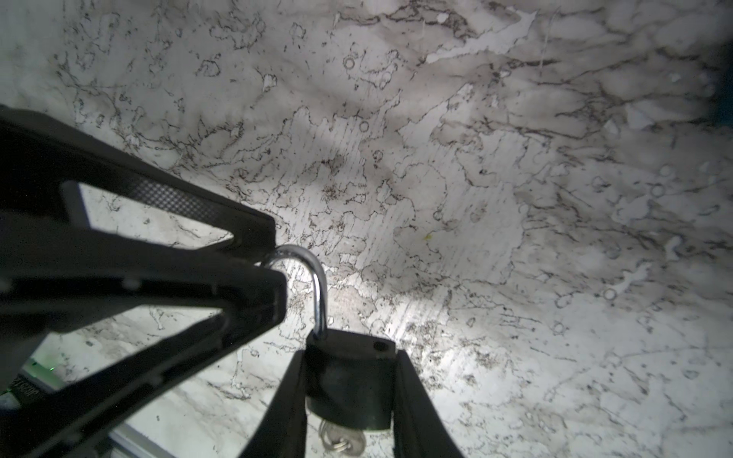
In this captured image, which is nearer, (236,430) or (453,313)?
(453,313)

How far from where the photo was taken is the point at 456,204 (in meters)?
0.13

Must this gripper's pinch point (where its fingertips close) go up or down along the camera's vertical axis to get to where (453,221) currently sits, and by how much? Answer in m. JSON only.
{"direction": "up", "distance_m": 0.050}

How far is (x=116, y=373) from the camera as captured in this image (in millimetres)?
61

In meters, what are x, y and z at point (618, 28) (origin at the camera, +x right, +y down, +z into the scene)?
(0.111, -0.076, 0.108)

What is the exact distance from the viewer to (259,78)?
143mm

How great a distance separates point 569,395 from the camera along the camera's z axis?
129mm

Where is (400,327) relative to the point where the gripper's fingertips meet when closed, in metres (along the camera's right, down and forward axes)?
(0.026, 0.006, 0.049)

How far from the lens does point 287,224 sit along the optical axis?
0.493ft

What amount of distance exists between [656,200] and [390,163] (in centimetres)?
11.8

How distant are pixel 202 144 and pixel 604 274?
0.732 ft

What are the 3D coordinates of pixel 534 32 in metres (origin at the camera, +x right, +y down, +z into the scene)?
(0.080, -0.079, 0.114)

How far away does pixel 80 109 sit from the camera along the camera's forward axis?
0.17 meters

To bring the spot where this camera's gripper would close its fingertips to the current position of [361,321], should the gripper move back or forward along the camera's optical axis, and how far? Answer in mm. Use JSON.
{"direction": "forward", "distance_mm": 53}

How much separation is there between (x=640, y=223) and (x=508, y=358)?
0.08m

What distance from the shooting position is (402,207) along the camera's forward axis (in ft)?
0.44

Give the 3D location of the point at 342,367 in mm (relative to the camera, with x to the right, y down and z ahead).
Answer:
(-4, 45, 83)

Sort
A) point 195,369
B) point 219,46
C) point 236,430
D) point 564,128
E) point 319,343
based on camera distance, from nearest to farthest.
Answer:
point 195,369 < point 319,343 < point 564,128 < point 219,46 < point 236,430

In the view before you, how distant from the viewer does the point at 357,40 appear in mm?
130

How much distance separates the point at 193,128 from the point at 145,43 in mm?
57

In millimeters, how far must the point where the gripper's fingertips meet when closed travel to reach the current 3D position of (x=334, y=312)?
57

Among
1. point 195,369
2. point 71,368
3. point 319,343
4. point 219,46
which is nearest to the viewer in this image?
point 195,369

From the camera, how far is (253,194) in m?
0.15

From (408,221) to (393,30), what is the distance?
9.0cm

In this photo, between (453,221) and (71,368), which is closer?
(453,221)

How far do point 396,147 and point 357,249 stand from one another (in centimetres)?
5.6

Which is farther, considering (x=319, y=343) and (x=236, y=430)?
(x=236, y=430)
